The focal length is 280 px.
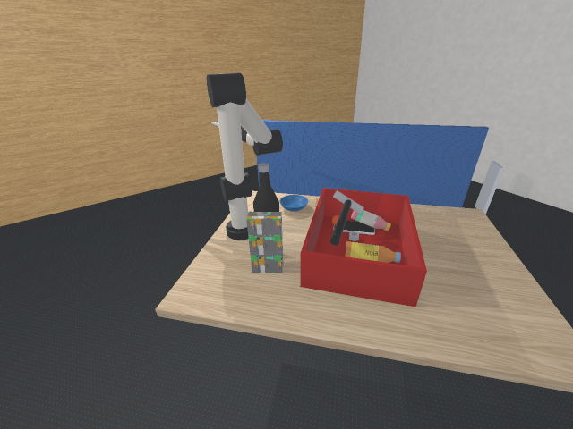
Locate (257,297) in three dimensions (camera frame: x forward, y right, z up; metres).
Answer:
(0.750, -0.078, -0.221)

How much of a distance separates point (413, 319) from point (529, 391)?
1.284 metres

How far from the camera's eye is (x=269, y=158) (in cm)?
143.4

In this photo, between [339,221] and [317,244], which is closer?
[339,221]

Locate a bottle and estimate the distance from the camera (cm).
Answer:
(371, 220), 98.0 cm

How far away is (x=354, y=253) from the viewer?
0.837 meters

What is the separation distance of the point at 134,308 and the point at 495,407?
2082 millimetres

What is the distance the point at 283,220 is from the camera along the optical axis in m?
1.086

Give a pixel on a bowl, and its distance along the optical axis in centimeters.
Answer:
(294, 202), 119.4 centimeters

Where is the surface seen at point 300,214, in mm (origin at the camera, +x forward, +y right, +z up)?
(1124, 56, 2)

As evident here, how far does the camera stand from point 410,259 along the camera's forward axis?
0.787 metres

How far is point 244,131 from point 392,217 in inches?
24.32

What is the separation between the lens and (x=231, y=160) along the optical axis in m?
0.840

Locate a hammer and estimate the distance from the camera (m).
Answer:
[343, 215], 0.855 m

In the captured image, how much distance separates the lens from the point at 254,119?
33.22 inches

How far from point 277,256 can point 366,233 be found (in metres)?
0.362

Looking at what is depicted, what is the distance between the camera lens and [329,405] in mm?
1339

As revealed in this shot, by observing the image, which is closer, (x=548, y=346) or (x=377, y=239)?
(x=548, y=346)

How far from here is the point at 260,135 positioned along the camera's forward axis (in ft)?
2.955
